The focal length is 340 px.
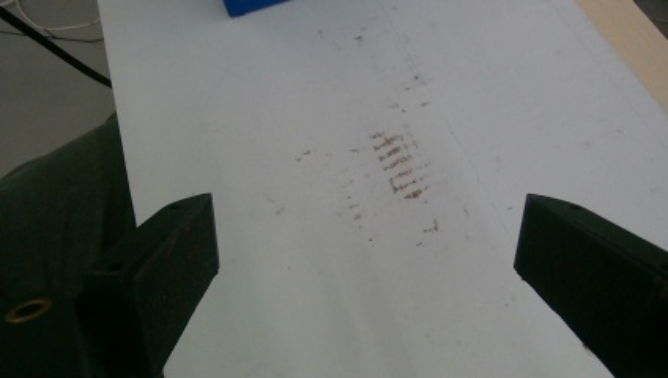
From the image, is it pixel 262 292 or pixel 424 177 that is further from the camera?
pixel 424 177

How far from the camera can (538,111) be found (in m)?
0.335

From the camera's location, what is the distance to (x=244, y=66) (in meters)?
0.354

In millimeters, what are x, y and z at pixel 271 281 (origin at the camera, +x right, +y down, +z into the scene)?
(-51, 77, 282)

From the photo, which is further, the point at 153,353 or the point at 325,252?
the point at 325,252

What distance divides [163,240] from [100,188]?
0.367 meters

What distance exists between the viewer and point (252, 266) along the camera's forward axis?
11.28 inches

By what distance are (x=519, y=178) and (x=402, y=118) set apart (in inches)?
4.73

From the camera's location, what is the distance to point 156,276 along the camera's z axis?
0.064 m

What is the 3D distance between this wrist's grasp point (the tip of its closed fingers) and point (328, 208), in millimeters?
191

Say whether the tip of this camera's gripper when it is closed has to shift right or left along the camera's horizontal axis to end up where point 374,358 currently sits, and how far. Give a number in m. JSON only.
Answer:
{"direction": "right", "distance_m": 0.023}

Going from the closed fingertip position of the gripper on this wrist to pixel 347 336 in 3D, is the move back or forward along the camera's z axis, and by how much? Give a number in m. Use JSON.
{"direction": "forward", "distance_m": 0.156}

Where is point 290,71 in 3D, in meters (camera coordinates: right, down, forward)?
(-0.044, -0.120, 0.351)

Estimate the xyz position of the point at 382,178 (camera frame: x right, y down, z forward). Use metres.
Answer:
(0.044, -0.009, 0.312)

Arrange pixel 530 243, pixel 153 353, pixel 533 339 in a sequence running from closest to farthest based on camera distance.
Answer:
1. pixel 153 353
2. pixel 530 243
3. pixel 533 339

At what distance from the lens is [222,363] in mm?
262

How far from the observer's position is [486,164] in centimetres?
31.6

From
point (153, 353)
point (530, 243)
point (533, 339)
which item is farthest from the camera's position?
point (533, 339)

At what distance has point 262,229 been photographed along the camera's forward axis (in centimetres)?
29.7

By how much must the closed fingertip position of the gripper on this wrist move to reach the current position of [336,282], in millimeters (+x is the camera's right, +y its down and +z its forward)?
(-6, 71, 170)

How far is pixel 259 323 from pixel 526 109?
0.318 meters

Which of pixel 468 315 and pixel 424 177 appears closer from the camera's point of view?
pixel 468 315

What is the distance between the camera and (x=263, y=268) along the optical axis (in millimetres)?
286

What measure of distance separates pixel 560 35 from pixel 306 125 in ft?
0.958

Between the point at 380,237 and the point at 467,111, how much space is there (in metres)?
0.154

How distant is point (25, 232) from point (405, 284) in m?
0.385

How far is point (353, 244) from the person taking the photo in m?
0.292
